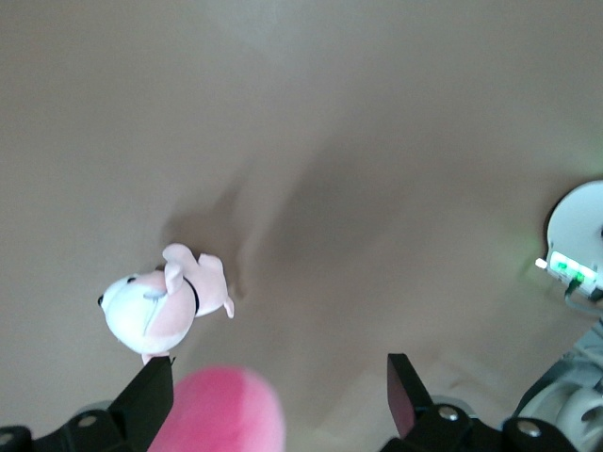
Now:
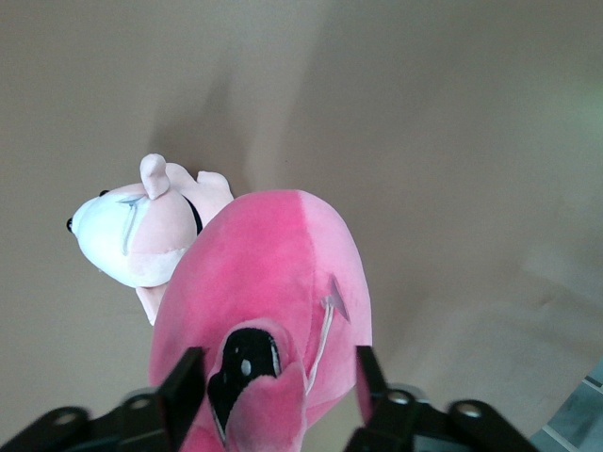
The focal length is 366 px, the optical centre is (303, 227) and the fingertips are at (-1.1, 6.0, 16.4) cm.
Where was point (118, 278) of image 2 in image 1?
[132, 347]
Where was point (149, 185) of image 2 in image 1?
[170, 285]
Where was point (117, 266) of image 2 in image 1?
[134, 342]
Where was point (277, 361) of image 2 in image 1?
out of view
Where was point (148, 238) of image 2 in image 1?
[162, 325]
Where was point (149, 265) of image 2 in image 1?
[159, 343]
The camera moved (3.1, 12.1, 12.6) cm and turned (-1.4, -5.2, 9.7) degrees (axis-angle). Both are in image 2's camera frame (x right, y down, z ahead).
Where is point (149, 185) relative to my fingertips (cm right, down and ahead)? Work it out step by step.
In image 1: (170, 285)
Lens distortion: small
With the camera's turn undone = (170, 285) rotated by (1.4, 5.2, -9.7) degrees = (217, 293)
Parallax in y = 293 - 185 = 108 px
Pixels from centre = 293 - 227 = 66 px
Depth = (focal length * move down - pixels from centre * move ahead) / parallax = (366 * 12.1 - 66 * 12.6) / 108 = (4428.6 - 831.6) / 108 = 3597 / 108 = 33.3 cm
Right of the camera = (x - centre x) * depth / focal length = (149 - 303) * 33.3 / 366 = -14.0 cm
Down from the camera = (y - centre y) * depth / focal length = (185 - 227) * 33.3 / 366 = -3.8 cm
From the fingertips = (right, down, depth) - fingertips = (-14.0, -3.8, 33.3) - (-1.1, 6.0, 16.4) = (-12.9, -9.8, 16.9) cm
Would closing now pinch that exact spot? no
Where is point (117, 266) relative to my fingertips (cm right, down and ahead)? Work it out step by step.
In image 1: (134, 342)
Lens distortion: small
With the camera's turn undone = (134, 342) rotated by (1.4, 5.2, -9.7) degrees = (194, 351)
Parallax in y = 351 - 266 = 85 px
Pixels from centre = 351 - 227 = 124 px
Depth = (focal length * move down - pixels from centre * move ahead) / parallax = (366 * 12.1 - 124 * 12.6) / 85 = (4428.6 - 1562.4) / 85 = 2866.2 / 85 = 33.7 cm
Right of the camera ~ -17.3 cm
Down from the camera ~ 3.7 cm
From the fingertips = (right, down, depth) - fingertips = (-17.3, 3.7, 33.7) - (-1.1, 6.0, 16.4) = (-16.2, -2.3, 17.3) cm
Would closing now pinch that exact spot? no
